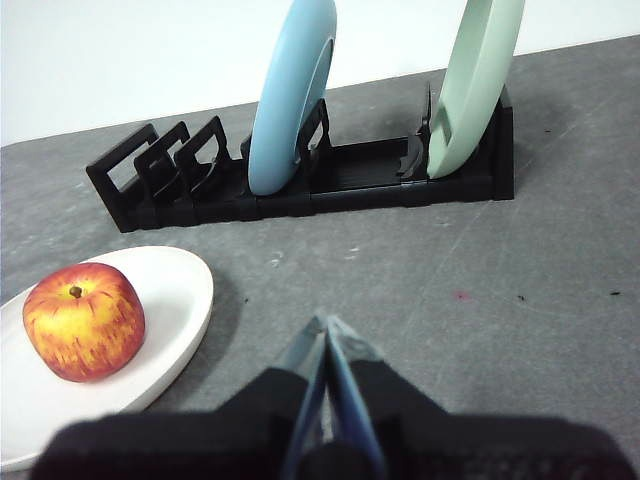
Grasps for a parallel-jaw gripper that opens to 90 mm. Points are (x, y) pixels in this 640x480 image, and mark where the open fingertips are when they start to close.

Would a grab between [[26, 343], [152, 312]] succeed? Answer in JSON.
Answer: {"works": true}

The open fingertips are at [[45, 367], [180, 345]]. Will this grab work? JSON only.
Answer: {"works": false, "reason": "finger_hits_object"}

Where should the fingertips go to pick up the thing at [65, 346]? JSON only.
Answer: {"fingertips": [[23, 366], [151, 284]]}

